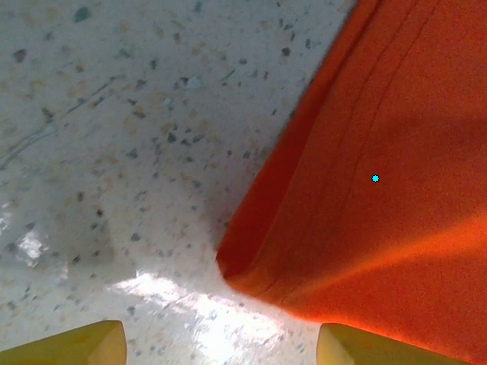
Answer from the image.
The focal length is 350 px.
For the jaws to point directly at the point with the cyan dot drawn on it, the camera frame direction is up.
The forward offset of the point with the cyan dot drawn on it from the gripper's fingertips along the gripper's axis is 3.6 centimetres.
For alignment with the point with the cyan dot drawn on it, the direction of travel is right.
